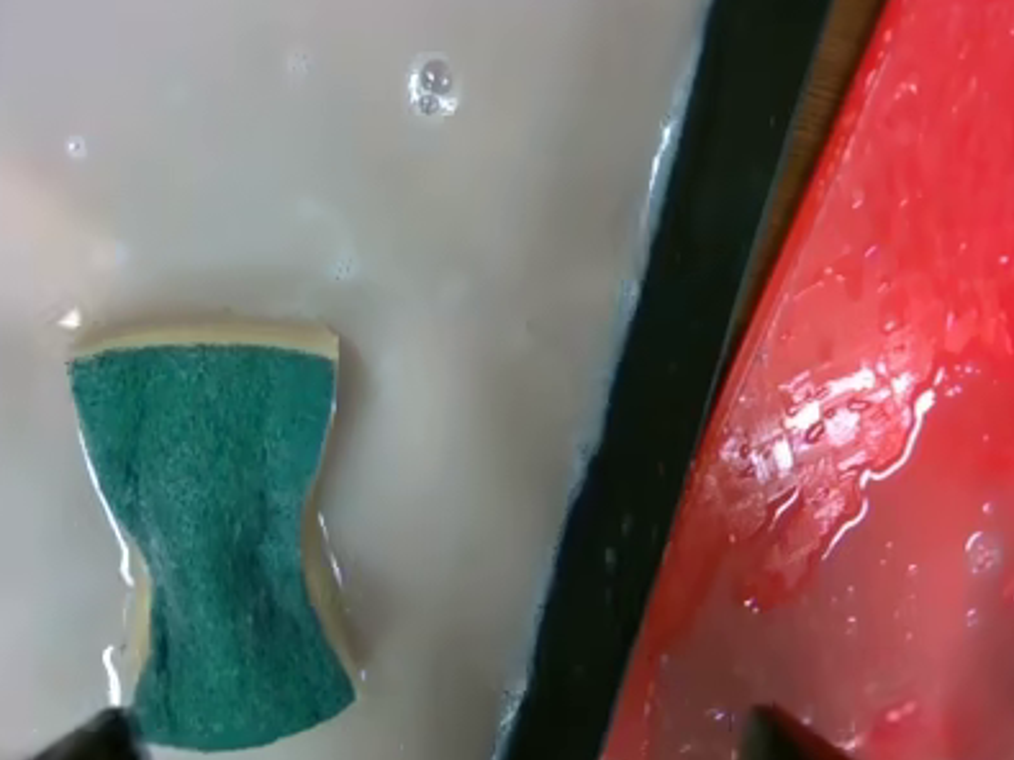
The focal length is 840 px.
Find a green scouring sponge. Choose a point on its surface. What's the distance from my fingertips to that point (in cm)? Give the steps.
Where the fingertips would meet: pixel (440, 752), depth ≈ 9.5 cm
Green scouring sponge: pixel (219, 543), depth ≈ 17.5 cm
Ahead = object depth − fingertip depth = 17.5 − 9.5 = 8.0 cm
Right of the fingertips ≈ -4.7 cm
Down from the fingertips ≈ -1.6 cm
Straight-line distance = √(ahead² + right² + down²) = √(8.0² + (-4.7)² + (-1.6)²) = 9.4 cm
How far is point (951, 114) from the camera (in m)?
0.23
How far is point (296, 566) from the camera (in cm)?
18.2
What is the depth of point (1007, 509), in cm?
26.4
